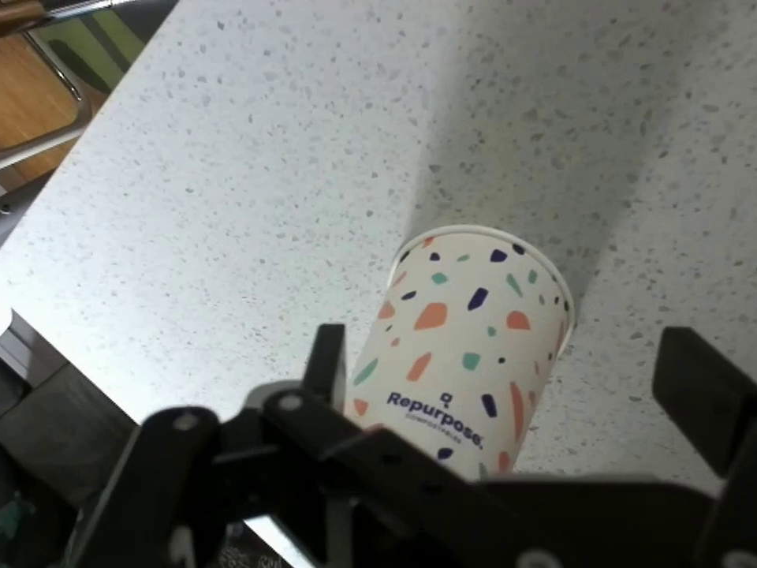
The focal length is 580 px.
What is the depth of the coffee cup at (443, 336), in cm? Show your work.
Physical size ≈ 7.0 cm
Opposite edges: (379, 309), (547, 381)
Size in pixels = sqrt((547 - 379)^2 + (381 - 309)^2) = 183 px
Depth = focal length * physical size / size in pixels = 580 * 7.0 / 183 = 22.2 cm
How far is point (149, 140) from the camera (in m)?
0.29
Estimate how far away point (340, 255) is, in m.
0.29
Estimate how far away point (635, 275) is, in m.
0.24
